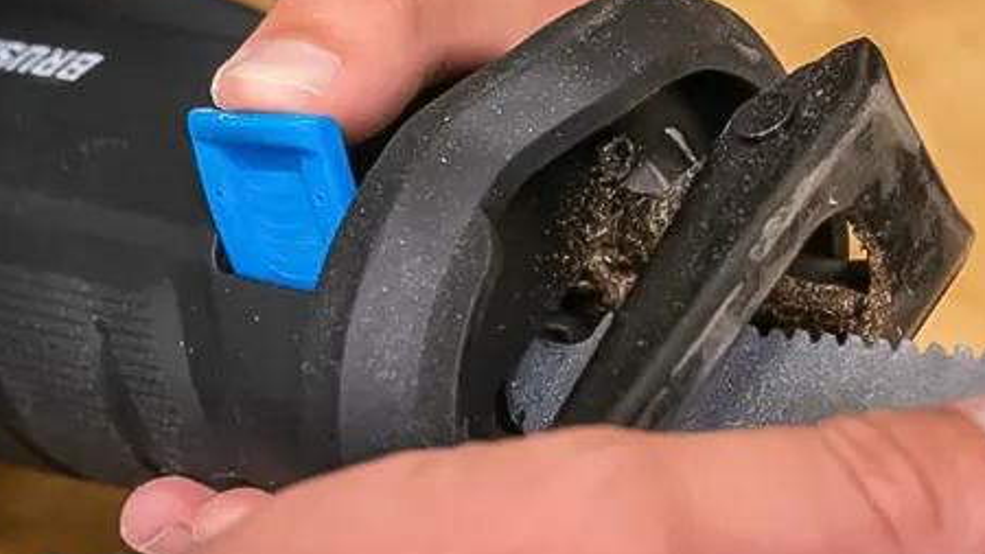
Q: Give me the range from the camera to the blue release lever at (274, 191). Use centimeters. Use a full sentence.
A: In camera coordinates, the blue release lever at (274, 191) has a depth of 41 cm.
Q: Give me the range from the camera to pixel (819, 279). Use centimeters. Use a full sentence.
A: In camera coordinates, pixel (819, 279) has a depth of 41 cm.
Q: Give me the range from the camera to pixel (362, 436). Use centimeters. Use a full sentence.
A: In camera coordinates, pixel (362, 436) has a depth of 37 cm.
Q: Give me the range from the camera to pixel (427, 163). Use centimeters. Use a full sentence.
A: In camera coordinates, pixel (427, 163) has a depth of 38 cm.
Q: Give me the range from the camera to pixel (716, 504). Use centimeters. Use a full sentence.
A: In camera coordinates, pixel (716, 504) has a depth of 34 cm.
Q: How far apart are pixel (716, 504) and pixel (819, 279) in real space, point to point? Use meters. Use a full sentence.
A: The straight-line distance between pixel (716, 504) and pixel (819, 279) is 0.08 m.
